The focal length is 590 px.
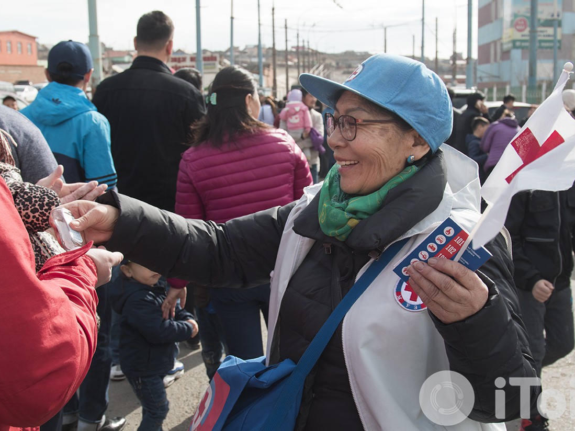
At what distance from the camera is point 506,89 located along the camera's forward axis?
34.3m

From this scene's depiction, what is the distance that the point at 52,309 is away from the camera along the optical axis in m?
1.28

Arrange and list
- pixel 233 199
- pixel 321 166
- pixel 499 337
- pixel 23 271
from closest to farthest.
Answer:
pixel 23 271, pixel 499 337, pixel 233 199, pixel 321 166

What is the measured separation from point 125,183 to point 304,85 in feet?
8.50

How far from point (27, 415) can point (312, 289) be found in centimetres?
94

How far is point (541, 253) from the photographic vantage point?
3615mm

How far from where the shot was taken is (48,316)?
4.15 feet

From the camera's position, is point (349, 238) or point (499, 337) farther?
point (349, 238)

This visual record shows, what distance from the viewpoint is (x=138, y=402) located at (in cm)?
427

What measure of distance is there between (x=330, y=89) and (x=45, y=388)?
1.36 metres

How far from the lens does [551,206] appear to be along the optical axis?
3.57 metres

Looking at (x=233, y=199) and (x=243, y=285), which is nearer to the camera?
(x=243, y=285)

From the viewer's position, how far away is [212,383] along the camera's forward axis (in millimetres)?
1993

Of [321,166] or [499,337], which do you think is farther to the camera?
[321,166]

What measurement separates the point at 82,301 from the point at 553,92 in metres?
1.32

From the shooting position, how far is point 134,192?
451 cm

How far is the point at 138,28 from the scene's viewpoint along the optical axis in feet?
15.1

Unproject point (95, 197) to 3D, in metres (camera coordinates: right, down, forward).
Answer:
(-0.67, -0.06, 2.07)

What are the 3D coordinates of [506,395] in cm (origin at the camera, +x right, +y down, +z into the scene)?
(60, 49, 159)

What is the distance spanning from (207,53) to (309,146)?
6820 cm

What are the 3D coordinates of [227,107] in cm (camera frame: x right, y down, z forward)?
(-36, -64, 347)

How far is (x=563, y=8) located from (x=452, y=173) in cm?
6231

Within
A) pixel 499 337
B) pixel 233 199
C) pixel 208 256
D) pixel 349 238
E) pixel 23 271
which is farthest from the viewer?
pixel 233 199
